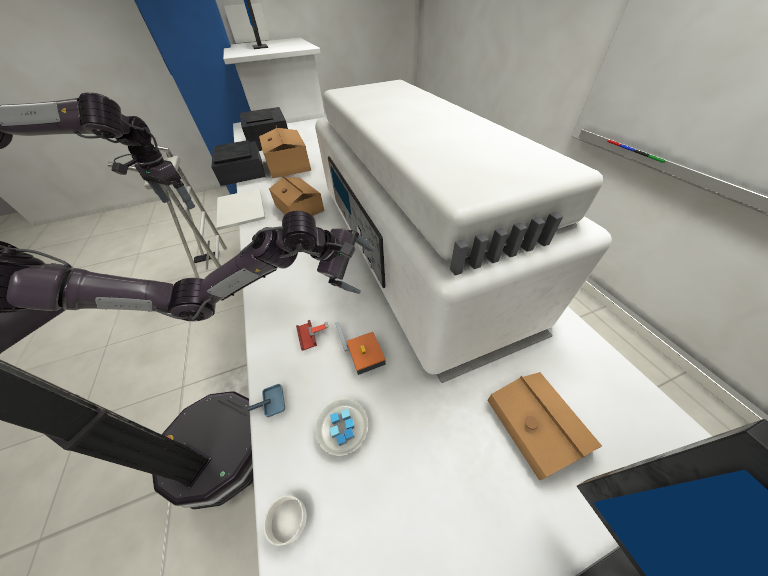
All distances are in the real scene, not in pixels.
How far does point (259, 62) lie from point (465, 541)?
3.31m

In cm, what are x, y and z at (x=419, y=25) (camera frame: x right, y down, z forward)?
(44.1, -326.3, 343.8)

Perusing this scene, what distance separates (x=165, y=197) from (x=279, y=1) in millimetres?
3359

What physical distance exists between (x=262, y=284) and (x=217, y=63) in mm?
2902

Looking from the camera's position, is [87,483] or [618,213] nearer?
[87,483]

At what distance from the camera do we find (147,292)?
2.032ft

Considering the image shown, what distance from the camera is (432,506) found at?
0.68m

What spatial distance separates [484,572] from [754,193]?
1.99 metres

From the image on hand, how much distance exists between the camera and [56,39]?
2.54m

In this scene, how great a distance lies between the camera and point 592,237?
70.3 cm

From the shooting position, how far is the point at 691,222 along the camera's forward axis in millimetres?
1614

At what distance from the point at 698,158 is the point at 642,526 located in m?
1.94

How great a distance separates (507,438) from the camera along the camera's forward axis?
774 mm

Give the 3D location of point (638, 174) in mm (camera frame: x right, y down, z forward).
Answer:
(1642, -732, 1785)

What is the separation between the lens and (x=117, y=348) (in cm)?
212.7

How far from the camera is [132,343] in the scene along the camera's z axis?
215.3 centimetres

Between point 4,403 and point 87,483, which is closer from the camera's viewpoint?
point 4,403

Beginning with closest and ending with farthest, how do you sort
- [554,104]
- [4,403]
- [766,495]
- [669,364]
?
[766,495] → [4,403] → [669,364] → [554,104]

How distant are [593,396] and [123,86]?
181.95 inches

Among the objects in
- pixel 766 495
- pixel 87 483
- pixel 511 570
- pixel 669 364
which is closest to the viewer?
pixel 766 495

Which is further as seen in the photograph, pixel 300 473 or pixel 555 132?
pixel 555 132

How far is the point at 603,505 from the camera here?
0.50m

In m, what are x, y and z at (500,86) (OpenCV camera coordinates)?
(1.087, -1.880, 2.580)
